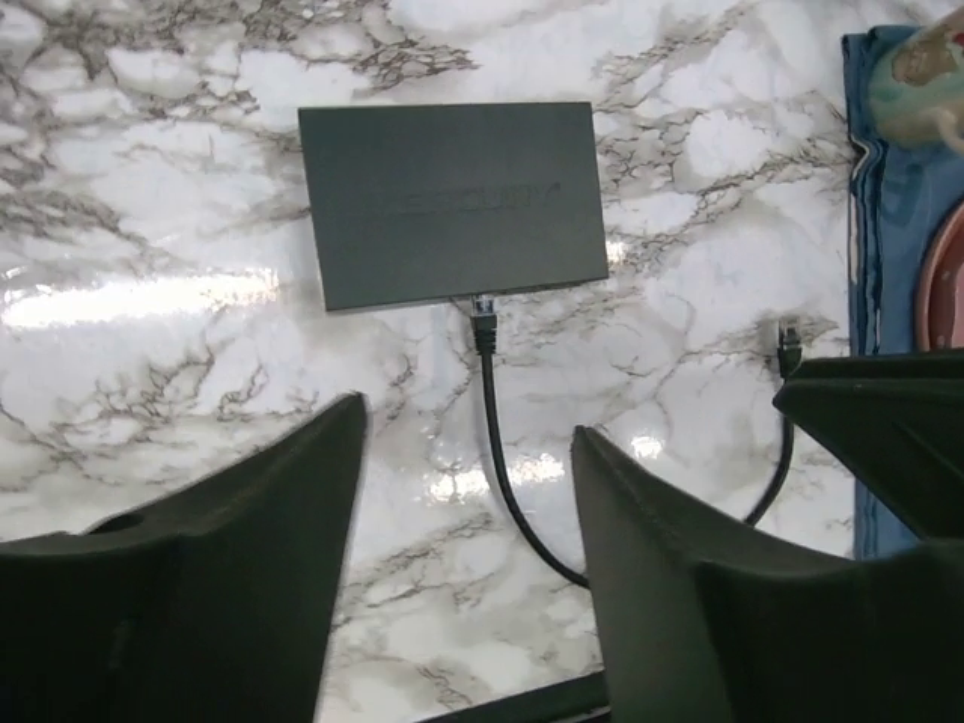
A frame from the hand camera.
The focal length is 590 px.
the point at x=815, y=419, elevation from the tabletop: 16.1 centimetres.
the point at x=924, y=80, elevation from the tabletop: 4.4 centimetres.
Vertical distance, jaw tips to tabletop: 18.5 centimetres.
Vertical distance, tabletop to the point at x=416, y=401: 0.0 centimetres.
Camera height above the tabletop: 32.8 centimetres.
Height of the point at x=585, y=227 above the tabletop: 2.6 centimetres.
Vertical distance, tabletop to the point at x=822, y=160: 0.0 centimetres.
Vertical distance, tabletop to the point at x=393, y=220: 2.5 centimetres.
